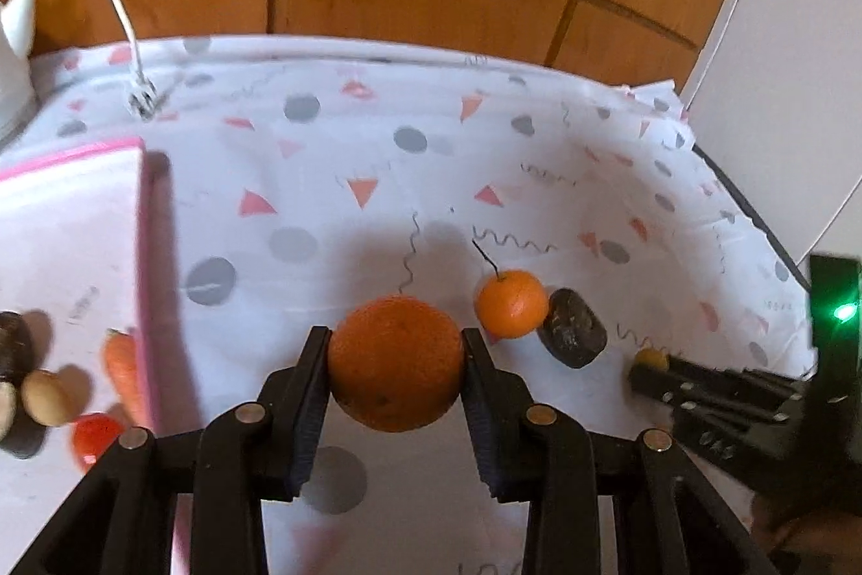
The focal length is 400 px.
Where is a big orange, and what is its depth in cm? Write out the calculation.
Position in the image: (395, 354)
Opposite edges: (328, 363), (463, 363)
Span in pixels = 463 - 328 = 135 px
True span ≈ 3.5 cm
Depth = focal length · true span / span in pixels = 400 · 3.5 / 135 = 10.4 cm
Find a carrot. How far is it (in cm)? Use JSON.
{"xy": [121, 349], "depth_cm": 14.4}
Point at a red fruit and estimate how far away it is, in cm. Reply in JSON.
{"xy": [96, 431], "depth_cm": 11.2}
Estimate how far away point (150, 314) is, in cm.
17.9
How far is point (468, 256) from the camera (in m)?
0.268
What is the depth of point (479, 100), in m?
0.378
